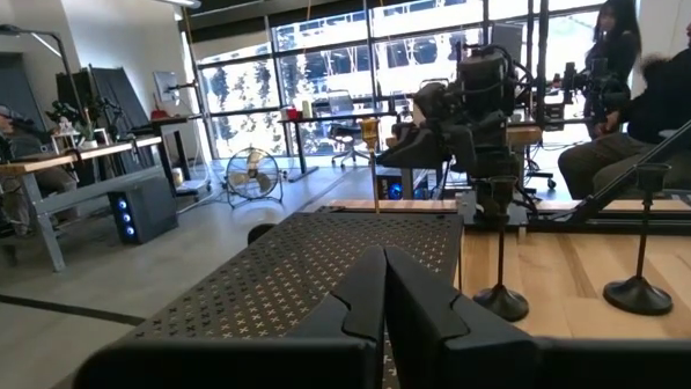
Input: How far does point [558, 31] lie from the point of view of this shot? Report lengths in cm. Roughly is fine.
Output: 352 cm
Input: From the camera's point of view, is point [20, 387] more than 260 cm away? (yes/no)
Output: No
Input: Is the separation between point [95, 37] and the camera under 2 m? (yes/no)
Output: No
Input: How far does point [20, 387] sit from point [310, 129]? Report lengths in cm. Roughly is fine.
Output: 373 cm
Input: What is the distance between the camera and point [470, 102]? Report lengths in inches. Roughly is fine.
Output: 22 in
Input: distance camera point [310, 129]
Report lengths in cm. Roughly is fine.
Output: 484 cm
